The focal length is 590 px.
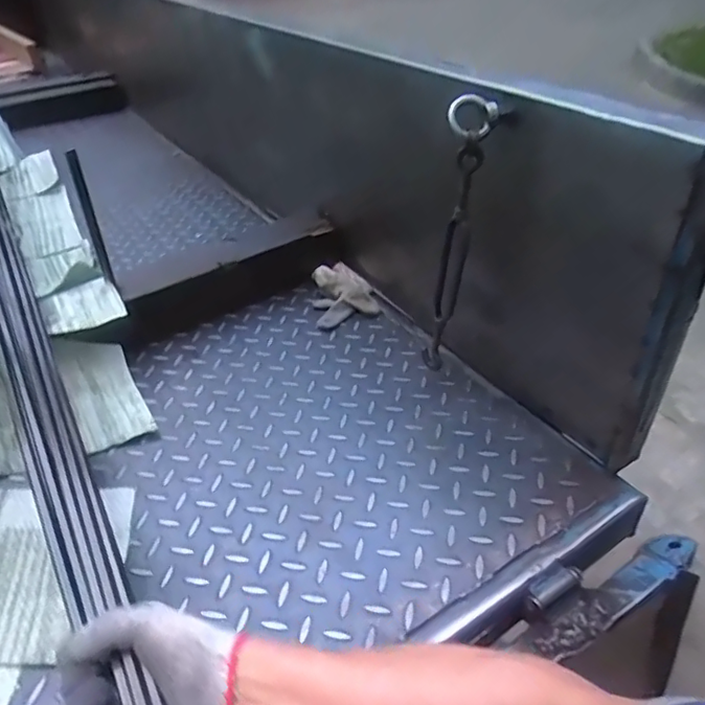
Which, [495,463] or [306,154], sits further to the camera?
[306,154]

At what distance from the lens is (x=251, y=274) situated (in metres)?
1.123

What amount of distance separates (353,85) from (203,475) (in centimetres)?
59.4

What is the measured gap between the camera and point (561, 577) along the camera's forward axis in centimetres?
59.8

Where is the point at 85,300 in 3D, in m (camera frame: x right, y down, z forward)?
(-0.393, -0.076, 0.860)

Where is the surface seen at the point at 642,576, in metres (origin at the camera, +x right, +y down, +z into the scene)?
(0.308, 0.238, 0.622)

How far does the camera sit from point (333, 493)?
68.3cm

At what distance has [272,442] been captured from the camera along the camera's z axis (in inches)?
29.61

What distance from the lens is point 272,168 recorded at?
1.187 meters

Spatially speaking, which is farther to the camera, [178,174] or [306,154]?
[178,174]

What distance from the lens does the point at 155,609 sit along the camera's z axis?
1.434 ft

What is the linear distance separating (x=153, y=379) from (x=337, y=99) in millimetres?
513

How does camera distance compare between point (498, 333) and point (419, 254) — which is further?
point (419, 254)

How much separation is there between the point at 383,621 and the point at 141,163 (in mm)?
1434

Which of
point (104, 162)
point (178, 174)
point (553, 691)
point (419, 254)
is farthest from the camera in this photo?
point (104, 162)

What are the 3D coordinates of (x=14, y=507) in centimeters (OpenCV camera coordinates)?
(-39.7, 18.2, 68.7)

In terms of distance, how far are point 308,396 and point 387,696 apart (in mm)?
467

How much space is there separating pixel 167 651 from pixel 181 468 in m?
0.324

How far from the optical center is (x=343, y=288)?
0.957m

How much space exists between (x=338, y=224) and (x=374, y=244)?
0.312 feet

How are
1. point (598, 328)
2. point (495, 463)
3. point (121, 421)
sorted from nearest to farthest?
point (598, 328)
point (495, 463)
point (121, 421)

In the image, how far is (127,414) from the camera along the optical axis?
795 mm

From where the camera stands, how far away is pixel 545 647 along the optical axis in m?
0.570
